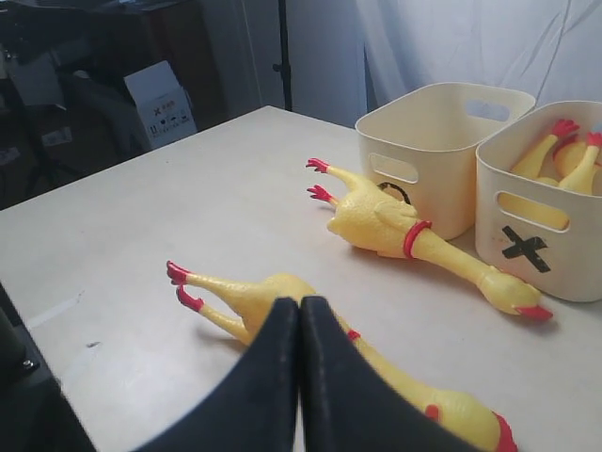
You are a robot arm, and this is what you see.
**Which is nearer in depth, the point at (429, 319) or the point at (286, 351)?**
the point at (286, 351)

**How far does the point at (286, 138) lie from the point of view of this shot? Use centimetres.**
101.7 cm

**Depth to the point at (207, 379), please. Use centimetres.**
48.6 cm

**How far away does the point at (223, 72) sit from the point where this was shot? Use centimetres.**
213.3 cm

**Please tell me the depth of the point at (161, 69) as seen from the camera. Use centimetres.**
176.1 cm

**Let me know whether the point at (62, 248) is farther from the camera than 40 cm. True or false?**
true

